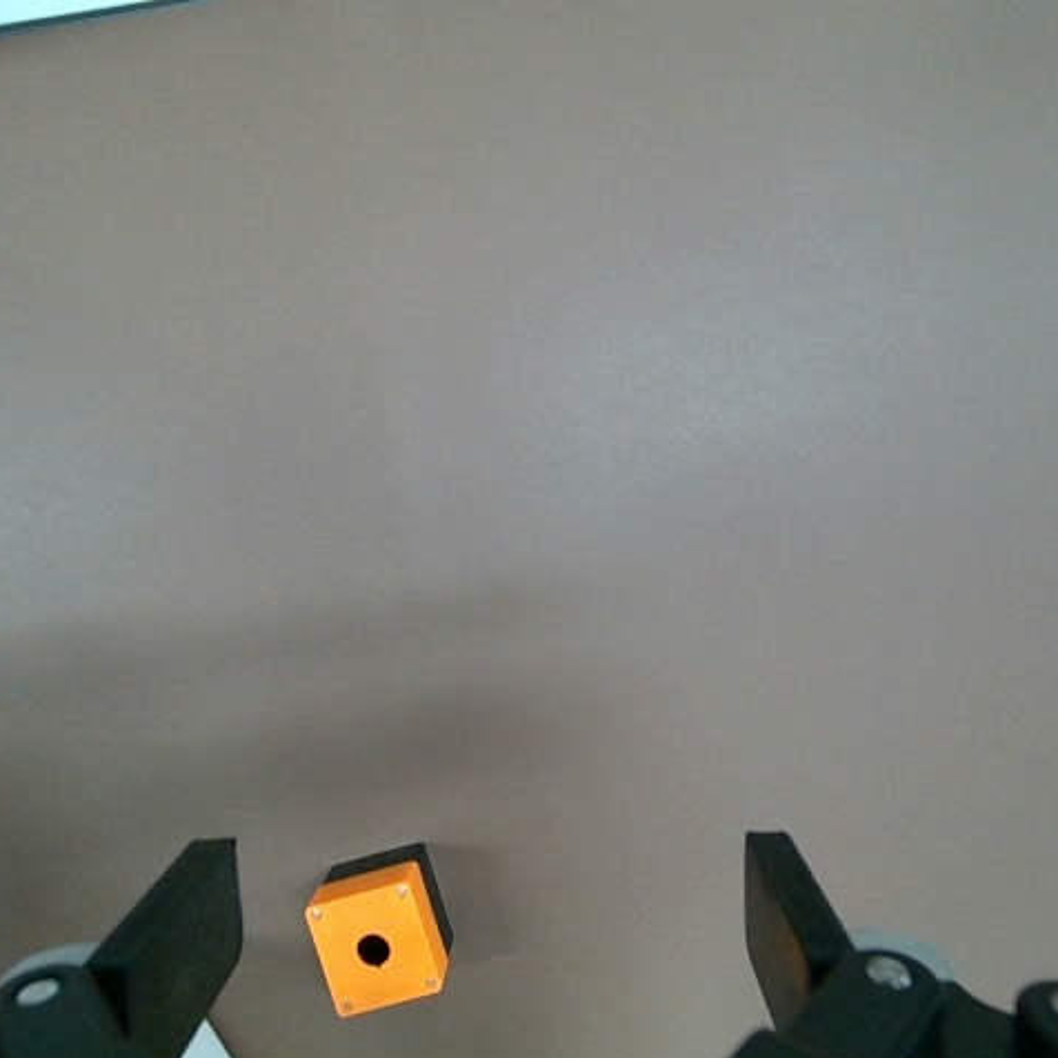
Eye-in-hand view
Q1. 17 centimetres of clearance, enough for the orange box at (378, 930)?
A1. Yes.

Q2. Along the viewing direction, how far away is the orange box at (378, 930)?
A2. Around 54.9 centimetres.

